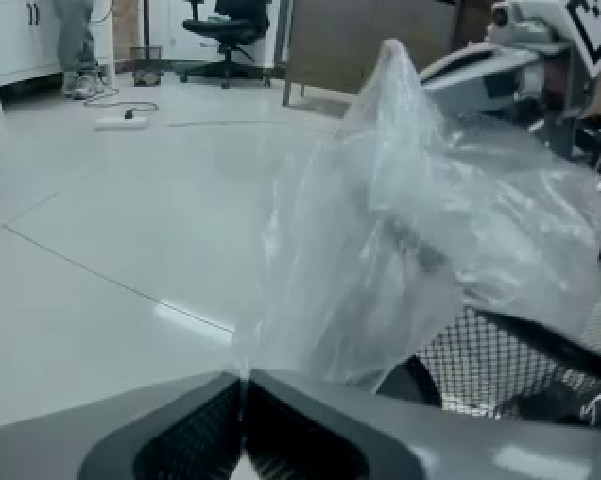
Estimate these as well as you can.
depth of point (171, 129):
93.5 centimeters
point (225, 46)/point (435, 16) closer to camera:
Point (435, 16)
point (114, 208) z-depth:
50.5 centimeters
